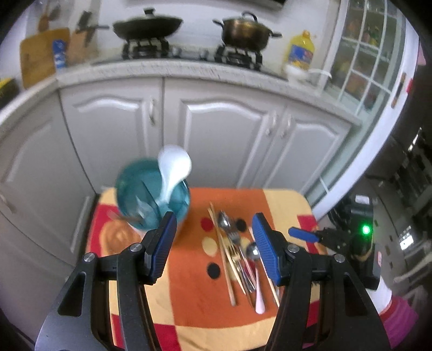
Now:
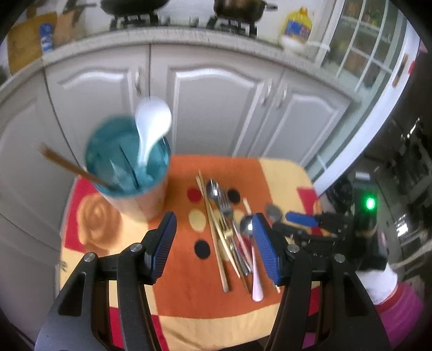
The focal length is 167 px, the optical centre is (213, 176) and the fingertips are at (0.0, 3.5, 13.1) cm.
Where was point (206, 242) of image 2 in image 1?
[217, 265]
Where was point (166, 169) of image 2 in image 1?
[188, 208]
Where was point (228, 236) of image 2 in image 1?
[235, 260]
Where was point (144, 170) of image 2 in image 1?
[166, 207]
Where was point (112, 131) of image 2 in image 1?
[137, 169]
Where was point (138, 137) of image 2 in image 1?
[161, 177]
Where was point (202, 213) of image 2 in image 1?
[214, 240]
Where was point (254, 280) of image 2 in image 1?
[257, 296]
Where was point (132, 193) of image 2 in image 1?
[155, 226]
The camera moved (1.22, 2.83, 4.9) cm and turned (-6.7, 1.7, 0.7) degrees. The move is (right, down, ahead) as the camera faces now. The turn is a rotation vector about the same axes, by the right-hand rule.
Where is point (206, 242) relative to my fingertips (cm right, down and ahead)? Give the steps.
In image 1: (217, 265)
Lens distortion: too large to triangulate
Depth by eye: about 26.9 cm
Right of the camera: about -1.2 cm
Down from the camera: about 11.3 cm
From the fingertips = (right, down, depth) - fingertips = (-1.2, 11.3, 26.9) - (0.0, 3.5, 13.1) = (-1.2, 7.8, 13.8) cm
Is that point where the fingertips would close? no
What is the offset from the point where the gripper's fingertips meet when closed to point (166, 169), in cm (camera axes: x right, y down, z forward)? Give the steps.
In image 1: (188, 208)
Lens distortion: small
With the camera's turn undone = (188, 208) rotated by (6.7, -1.7, -0.7) degrees = (184, 189)
Disparity in y = 189 - 169 = 20 px
Pixels from centre = 189 - 176 = 13 px
Depth = (focal length * move down - pixels from centre * move ahead) / disparity = (167 * 2.83 - 13 * 4.9) / 20 = (472.61 - 63.7) / 20 = 408.91 / 20 = 20.4 cm
Right of the camera: about -5.9 cm
Down from the camera: about -0.9 cm
From the fingertips = (right, down, depth) - fingertips = (-5.9, -0.9, 20.4) - (0.0, 3.5, 13.1) = (-5.9, -4.4, 7.3) cm
Is that point where the fingertips would close? no
